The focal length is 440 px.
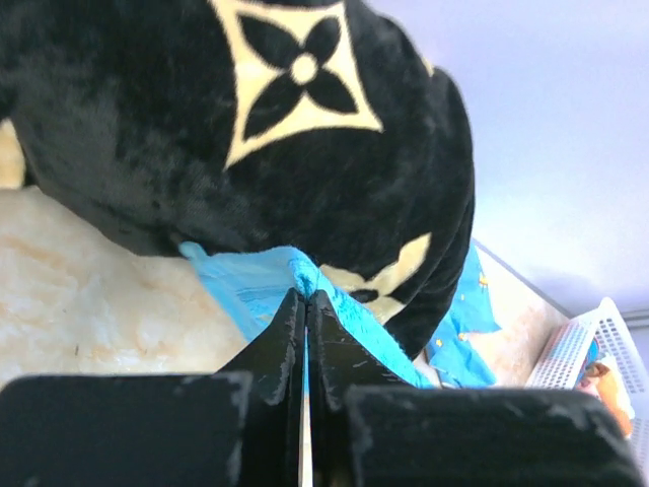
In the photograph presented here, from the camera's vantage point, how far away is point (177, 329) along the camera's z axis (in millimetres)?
403

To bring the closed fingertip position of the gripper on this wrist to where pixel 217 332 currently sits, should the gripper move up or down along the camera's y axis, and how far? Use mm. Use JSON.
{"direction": "down", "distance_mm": 68}

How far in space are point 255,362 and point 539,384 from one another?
757mm

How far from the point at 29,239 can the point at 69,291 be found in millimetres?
52

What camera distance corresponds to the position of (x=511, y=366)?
2.465ft

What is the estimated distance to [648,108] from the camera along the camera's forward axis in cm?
53.4

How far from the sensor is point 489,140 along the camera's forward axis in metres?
0.63

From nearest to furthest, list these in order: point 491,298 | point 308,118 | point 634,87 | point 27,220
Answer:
point 308,118
point 27,220
point 634,87
point 491,298

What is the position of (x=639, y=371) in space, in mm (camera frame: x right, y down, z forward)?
(594, 242, 843)

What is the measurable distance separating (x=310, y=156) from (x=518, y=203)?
519 millimetres

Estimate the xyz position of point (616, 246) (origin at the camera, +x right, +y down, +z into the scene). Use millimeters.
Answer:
(497, 4, 761)

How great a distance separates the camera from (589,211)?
0.70m

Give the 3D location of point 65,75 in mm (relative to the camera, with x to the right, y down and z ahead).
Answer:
(-150, -97, 245)

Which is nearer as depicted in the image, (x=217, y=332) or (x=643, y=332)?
(x=217, y=332)

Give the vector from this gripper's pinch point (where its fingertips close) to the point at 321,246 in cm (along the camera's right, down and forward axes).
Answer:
(0.3, -1.7, 20.6)

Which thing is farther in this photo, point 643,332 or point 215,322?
point 643,332

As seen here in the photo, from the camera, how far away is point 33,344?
0.33 meters

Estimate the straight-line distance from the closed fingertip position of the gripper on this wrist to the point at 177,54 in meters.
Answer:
0.19

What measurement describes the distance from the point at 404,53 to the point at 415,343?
0.959 feet

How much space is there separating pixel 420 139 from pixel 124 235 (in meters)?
0.25

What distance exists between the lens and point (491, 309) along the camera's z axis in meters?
0.75

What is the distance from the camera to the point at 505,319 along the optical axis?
0.78 metres

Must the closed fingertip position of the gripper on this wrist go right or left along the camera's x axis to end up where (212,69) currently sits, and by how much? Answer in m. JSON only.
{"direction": "left", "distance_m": 0.063}

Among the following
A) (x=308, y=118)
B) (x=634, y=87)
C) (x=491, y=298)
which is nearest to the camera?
(x=308, y=118)

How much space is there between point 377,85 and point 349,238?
125mm

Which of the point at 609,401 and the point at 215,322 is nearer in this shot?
the point at 609,401

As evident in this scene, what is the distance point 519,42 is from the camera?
1.638 ft
